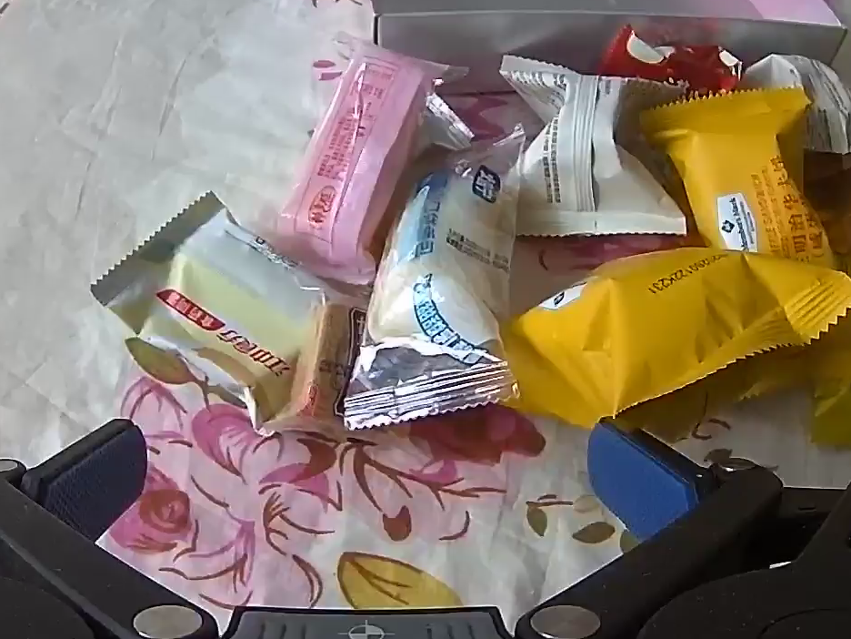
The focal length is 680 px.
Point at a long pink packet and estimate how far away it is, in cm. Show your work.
Pixel: (361, 145)
Opposite edges: (310, 142), (400, 176)
Size in the image = sqrt((400 - 310)^2 + (176 - 142)^2) = 96 px
Physical size ≈ 3.6 cm
Distance from the camera = focal length * physical size / size in the image = 680 * 3.6 / 96 = 25.5 cm
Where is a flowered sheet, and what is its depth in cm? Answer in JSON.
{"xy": [165, 58], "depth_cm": 32.9}
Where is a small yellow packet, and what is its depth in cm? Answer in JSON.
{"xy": [654, 321], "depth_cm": 16.1}
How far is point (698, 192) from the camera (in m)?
0.224
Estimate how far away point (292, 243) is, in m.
0.248
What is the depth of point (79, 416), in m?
0.222
